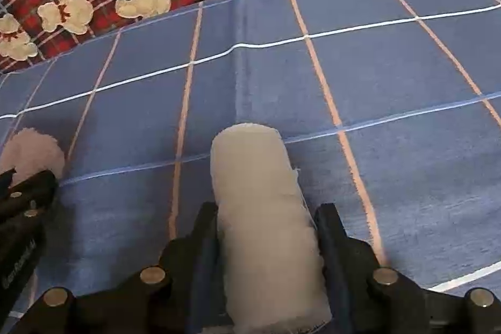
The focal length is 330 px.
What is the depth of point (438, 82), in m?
0.178
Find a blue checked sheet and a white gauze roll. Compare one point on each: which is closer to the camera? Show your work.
Blue checked sheet: at (472, 134), depth: about 14.8 cm
White gauze roll: at (269, 246), depth: about 9.8 cm
Comparison: 9.8 < 14.8
Closer: white gauze roll
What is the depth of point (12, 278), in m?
0.082
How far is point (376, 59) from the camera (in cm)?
20.2
